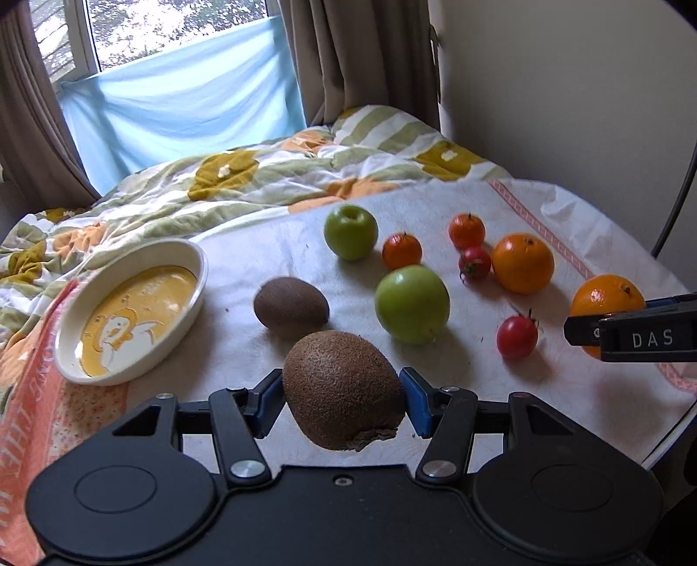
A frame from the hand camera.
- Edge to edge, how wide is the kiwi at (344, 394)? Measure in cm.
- 4.5cm
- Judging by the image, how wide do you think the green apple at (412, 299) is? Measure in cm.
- 5.6cm
